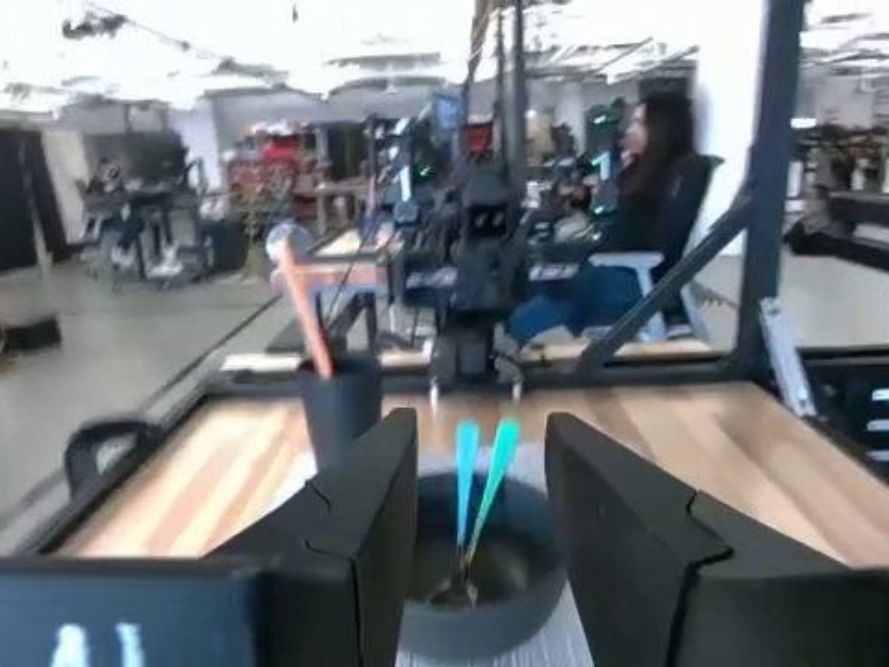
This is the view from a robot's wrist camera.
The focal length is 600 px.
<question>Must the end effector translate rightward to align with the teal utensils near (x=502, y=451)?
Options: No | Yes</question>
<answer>Yes</answer>
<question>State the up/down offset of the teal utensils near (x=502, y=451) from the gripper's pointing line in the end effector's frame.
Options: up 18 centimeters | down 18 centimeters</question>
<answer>down 18 centimeters</answer>
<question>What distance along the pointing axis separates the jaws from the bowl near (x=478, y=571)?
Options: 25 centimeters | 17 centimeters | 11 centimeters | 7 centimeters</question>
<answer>25 centimeters</answer>
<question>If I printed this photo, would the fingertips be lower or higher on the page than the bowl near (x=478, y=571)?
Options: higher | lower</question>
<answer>higher</answer>
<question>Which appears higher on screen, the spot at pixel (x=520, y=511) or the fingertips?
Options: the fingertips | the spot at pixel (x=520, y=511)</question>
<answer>the fingertips</answer>
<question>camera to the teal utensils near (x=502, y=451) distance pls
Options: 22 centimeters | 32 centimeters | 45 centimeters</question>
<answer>45 centimeters</answer>
